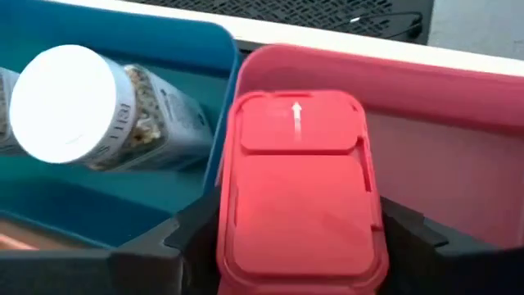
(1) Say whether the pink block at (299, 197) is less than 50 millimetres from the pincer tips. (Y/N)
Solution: Y.
